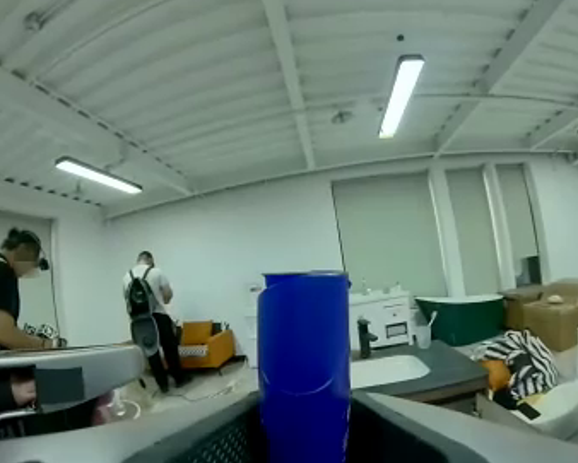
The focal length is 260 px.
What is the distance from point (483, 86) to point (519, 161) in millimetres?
2083

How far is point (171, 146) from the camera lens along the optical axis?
2.87m

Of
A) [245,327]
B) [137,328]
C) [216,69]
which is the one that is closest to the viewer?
[216,69]

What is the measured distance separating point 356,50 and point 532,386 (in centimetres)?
265.3

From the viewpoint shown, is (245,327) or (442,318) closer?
(442,318)

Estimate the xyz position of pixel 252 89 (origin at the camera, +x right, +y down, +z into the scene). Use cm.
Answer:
(-33.4, -126.3, 220.3)

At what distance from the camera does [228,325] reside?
11.955ft

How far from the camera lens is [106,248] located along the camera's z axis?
164.51 inches

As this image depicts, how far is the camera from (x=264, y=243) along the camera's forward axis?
3.76m

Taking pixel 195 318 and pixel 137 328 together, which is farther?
pixel 195 318

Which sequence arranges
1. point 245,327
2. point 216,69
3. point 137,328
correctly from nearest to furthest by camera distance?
point 216,69
point 137,328
point 245,327

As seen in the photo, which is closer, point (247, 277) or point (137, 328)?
point (137, 328)

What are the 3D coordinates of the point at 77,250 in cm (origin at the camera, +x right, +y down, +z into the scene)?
(-339.3, 19.5, 356.9)

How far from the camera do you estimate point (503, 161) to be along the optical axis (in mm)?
3229

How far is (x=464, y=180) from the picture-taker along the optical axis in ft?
11.08

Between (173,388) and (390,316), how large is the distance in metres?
2.73

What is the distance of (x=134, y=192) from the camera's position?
3.03 meters

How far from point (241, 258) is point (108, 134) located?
2.31m

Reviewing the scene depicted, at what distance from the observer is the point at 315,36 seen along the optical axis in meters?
1.68

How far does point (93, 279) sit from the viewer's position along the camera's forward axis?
374.4cm

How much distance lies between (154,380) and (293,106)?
3522 millimetres

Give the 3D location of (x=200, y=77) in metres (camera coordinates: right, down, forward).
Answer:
(-0.718, -1.258, 1.957)

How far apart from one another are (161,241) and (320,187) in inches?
105.06
